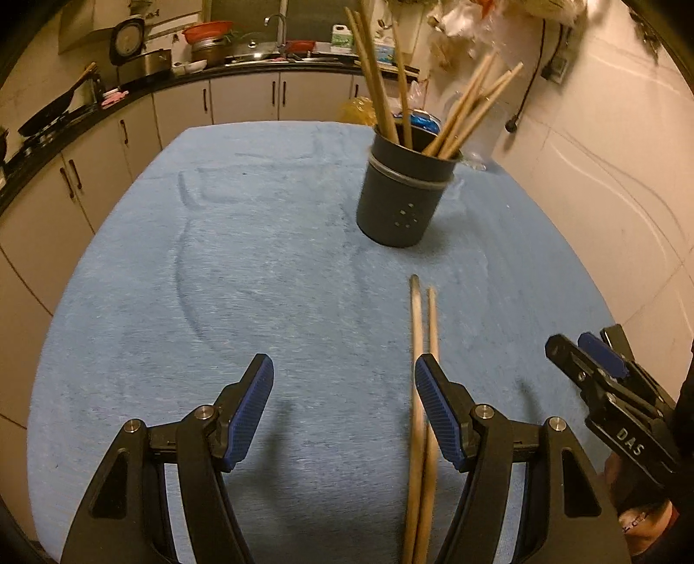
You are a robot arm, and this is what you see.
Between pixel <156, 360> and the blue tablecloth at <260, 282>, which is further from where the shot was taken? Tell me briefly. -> the blue tablecloth at <260, 282>
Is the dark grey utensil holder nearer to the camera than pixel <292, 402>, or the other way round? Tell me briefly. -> Pixel <292, 402>, it seems.
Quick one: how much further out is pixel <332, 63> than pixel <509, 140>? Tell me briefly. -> Approximately 0.428m.
